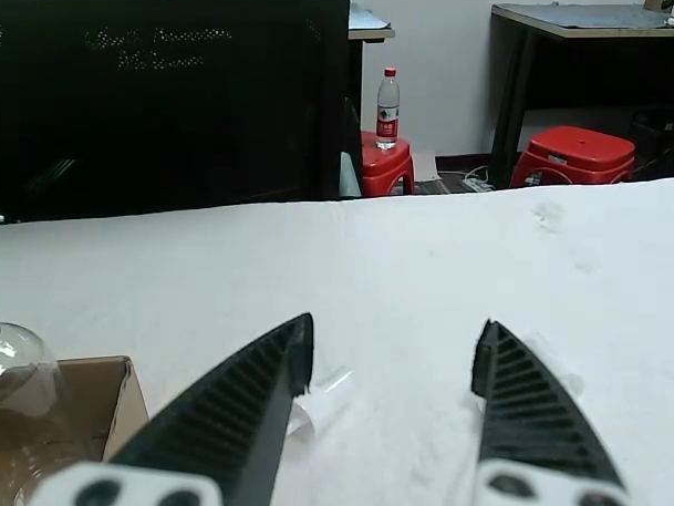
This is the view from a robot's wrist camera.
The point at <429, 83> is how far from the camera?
80.9 in
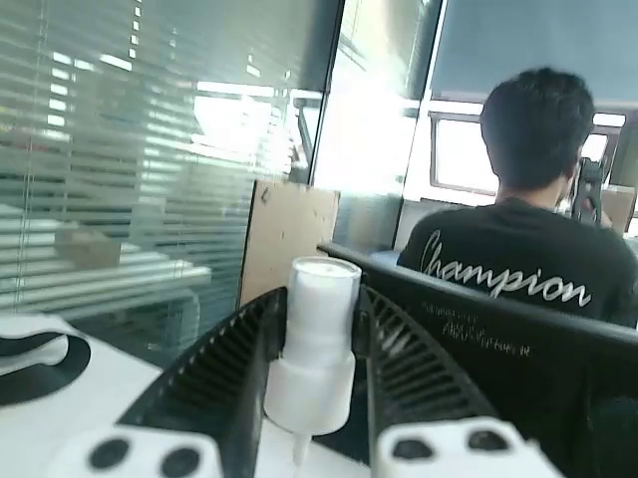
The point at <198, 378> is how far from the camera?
3.8 in
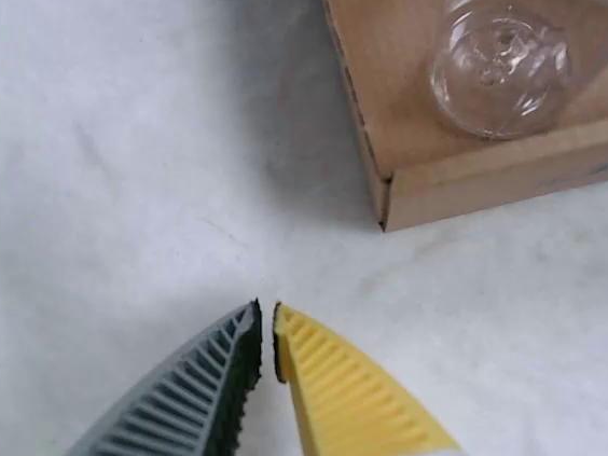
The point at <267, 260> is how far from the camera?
6.7 in
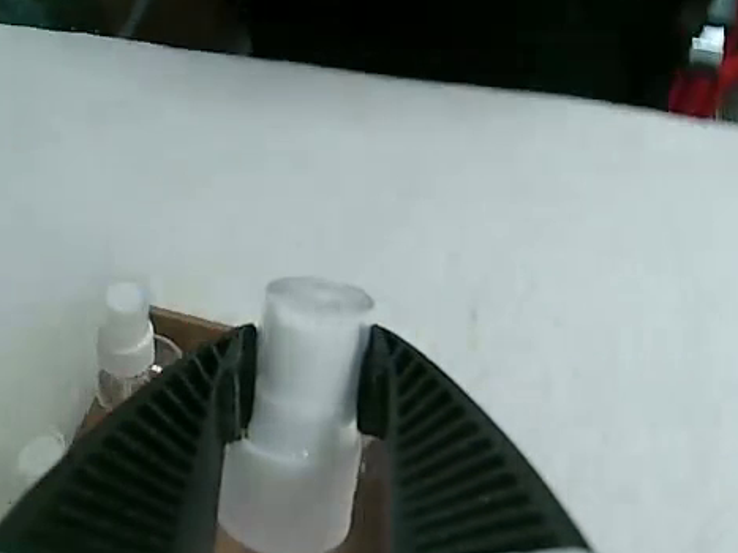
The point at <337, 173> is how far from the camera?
20.4 in
